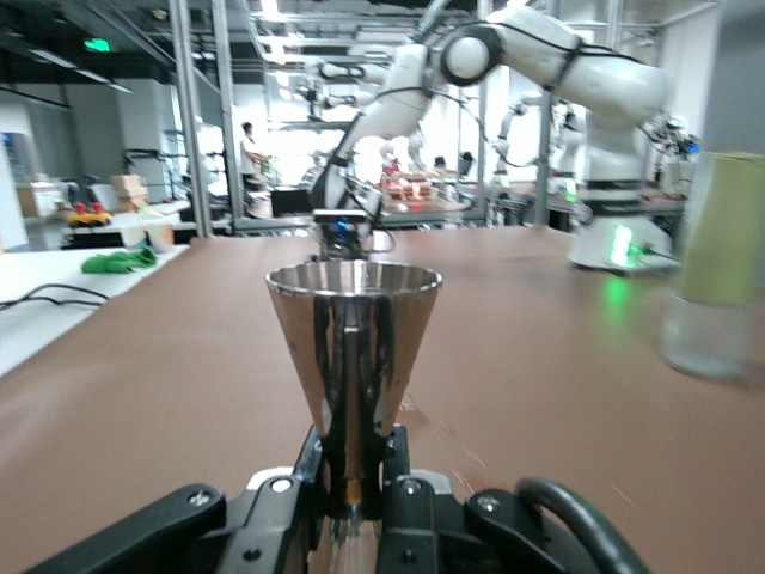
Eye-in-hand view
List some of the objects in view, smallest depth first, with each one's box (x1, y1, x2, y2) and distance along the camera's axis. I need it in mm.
1. clear plastic cup: [662, 294, 757, 379]; 491 mm
2. green cloth: [81, 248, 158, 274]; 1129 mm

